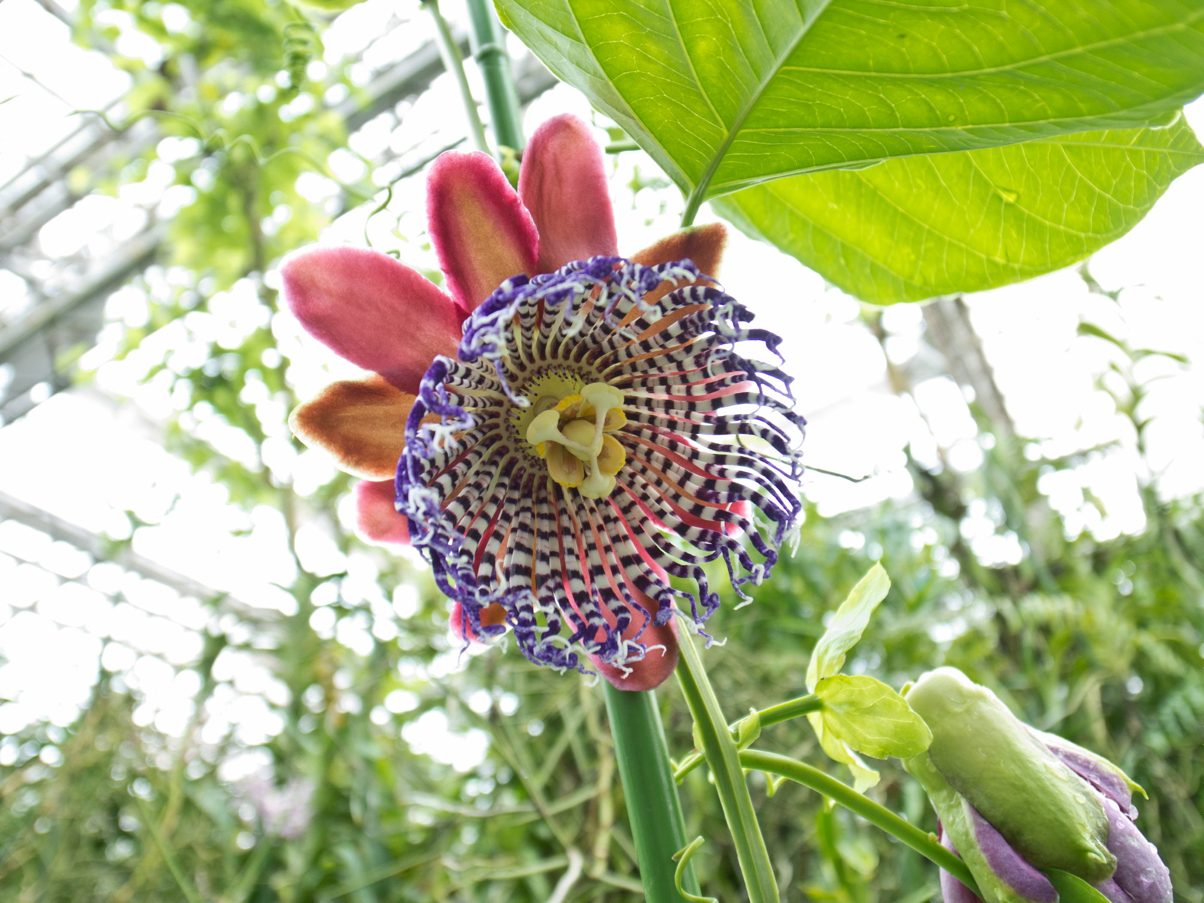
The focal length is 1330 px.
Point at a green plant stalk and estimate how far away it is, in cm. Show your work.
Pixel: (764, 719)
Edge pixels: (673, 772), (817, 696)
Apparent size = sqrt((817 - 673)**2 + (772 - 696)**2) = 163 px
Real size ~ 3.0 cm
Distance = focal length * real size / apparent size = 1330 * 3.0 / 163 = 24.5 cm
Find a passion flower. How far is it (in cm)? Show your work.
Pixel: (557, 410)
Edge pixels: (427, 184), (707, 617)
Apparent size = sqrt((707 - 427)**2 + (617 - 184)**2) = 516 px
Real size ~ 9.5 cm
Distance = focal length * real size / apparent size = 1330 * 9.5 / 516 = 24.5 cm
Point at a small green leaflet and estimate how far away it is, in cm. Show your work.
Pixel: (846, 625)
Edge pixels: (806, 687), (882, 568)
Apparent size = sqrt((882 - 806)**2 + (687 - 568)**2) = 141 px
Real size ~ 2.6 cm
Distance = focal length * real size / apparent size = 1330 * 2.6 / 141 = 24.5 cm
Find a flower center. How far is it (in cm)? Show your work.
Pixel: (579, 437)
Edge pixels: (569, 395), (593, 497)
Apparent size = sqrt((593 - 569)**2 + (497 - 395)**2) = 105 px
Real size ~ 2.0 cm
Distance = focal length * real size / apparent size = 1330 * 2.0 / 105 = 25.3 cm
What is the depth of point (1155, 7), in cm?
21.0
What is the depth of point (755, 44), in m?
0.233
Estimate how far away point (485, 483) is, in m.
0.254
